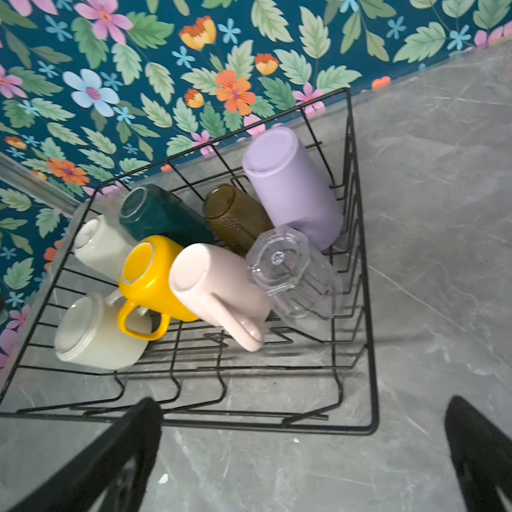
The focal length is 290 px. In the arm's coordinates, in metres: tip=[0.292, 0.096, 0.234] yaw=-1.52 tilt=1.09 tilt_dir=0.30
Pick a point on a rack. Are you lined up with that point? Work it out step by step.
Rack: pixel (304, 385)
Spot straight below the gripper: (373, 424)
Offset right in the picture: about -0.097 m
Offset up in the picture: about 0.042 m
Picture right, in the arm's axes = (cos(yaw), sin(yaw)) = (cos(-1.52), sin(-1.52)) = (0.051, -0.999)
Picture up, in the arm's axes = (-sin(yaw), cos(yaw)) = (0.999, 0.051)
Move = offset right * picture right + offset up * picture up = -0.097 * (0.051, -0.999) + 0.042 * (0.999, 0.051) = (0.037, 0.099) m
New position = tip + move = (0.292, 0.096) + (0.037, 0.099) = (0.329, 0.195) m
Distance to move = sqrt(0.037^2 + 0.099^2) = 0.106 m
Lined up (within 0.02 m)? 0.106 >= 0.02, so no
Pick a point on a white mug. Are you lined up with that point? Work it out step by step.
White mug: pixel (210, 285)
Spot straight below the gripper: (373, 424)
Offset right in the picture: about -0.137 m
Offset up in the picture: about 0.112 m
Picture right, in the arm's axes = (cos(yaw), sin(yaw)) = (cos(-1.52), sin(-1.52)) = (0.051, -0.999)
Picture up, in the arm's axes = (-sin(yaw), cos(yaw)) = (0.999, 0.051)
Move = offset right * picture right + offset up * picture up = -0.137 * (0.051, -0.999) + 0.112 * (0.999, 0.051) = (0.105, 0.143) m
New position = tip + move = (0.292, 0.096) + (0.105, 0.143) = (0.397, 0.239) m
Distance to move = sqrt(0.105^2 + 0.143^2) = 0.177 m
Lined up (within 0.02 m)? 0.177 >= 0.02, so no
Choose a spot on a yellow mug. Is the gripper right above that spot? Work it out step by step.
Yellow mug: pixel (145, 272)
Spot straight below the gripper: (373, 424)
Offset right in the picture: about -0.231 m
Offset up in the picture: about 0.143 m
Picture right, in the arm's axes = (cos(yaw), sin(yaw)) = (cos(-1.52), sin(-1.52)) = (0.051, -0.999)
Picture up, in the arm's axes = (-sin(yaw), cos(yaw)) = (0.999, 0.051)
Move = offset right * picture right + offset up * picture up = -0.231 * (0.051, -0.999) + 0.143 * (0.999, 0.051) = (0.131, 0.238) m
New position = tip + move = (0.292, 0.096) + (0.131, 0.238) = (0.423, 0.334) m
Distance to move = sqrt(0.131^2 + 0.238^2) = 0.272 m
Lined up (within 0.02 m)? 0.272 >= 0.02, so no
